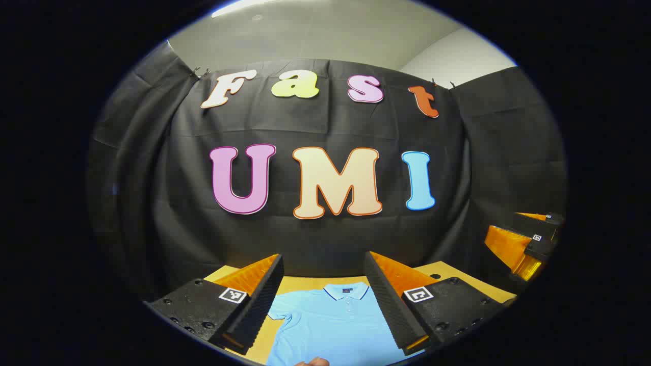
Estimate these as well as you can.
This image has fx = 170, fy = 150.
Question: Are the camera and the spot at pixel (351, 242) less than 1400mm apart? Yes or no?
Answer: yes

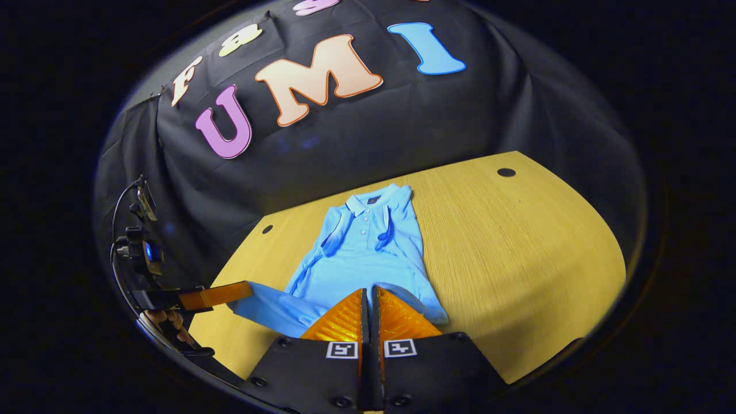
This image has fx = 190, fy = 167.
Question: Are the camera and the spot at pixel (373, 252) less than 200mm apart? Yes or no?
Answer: no

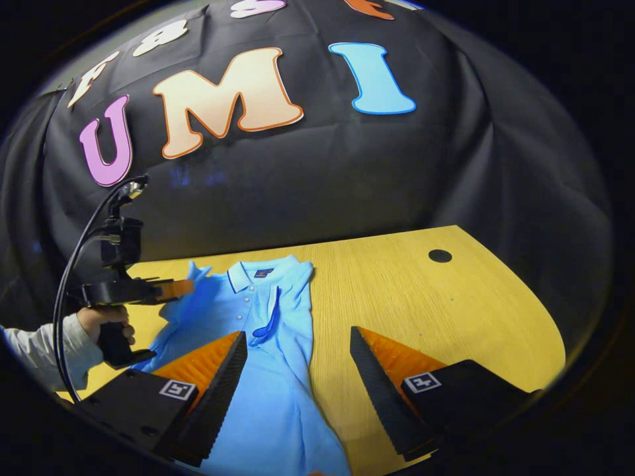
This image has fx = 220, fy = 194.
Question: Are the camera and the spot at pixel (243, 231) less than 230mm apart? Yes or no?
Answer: no

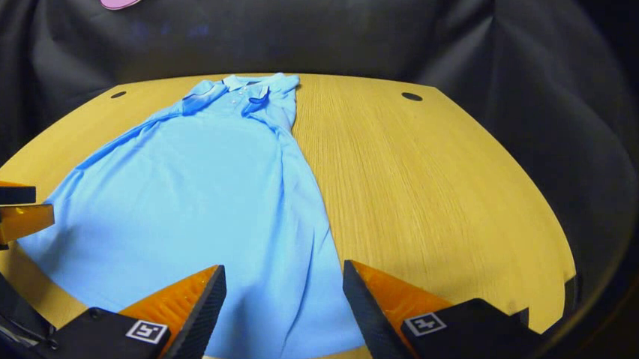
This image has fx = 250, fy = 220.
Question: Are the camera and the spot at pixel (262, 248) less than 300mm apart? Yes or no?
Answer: yes

